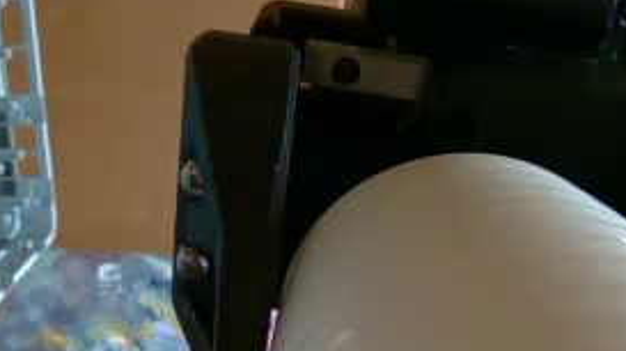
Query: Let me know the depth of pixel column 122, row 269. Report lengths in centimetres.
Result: Approx. 102.2 centimetres
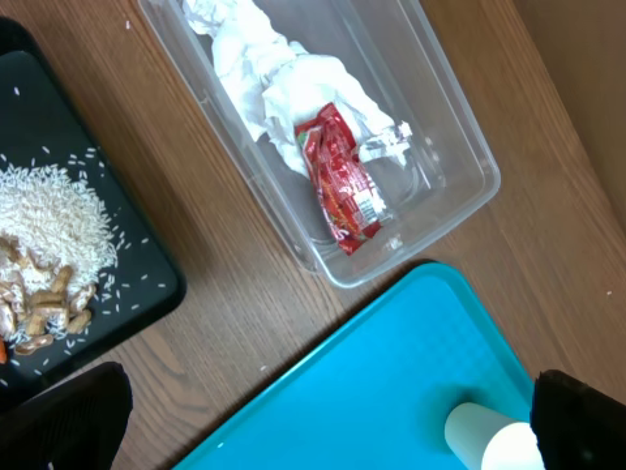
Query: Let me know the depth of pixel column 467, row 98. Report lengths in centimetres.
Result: Approx. 48.3 centimetres
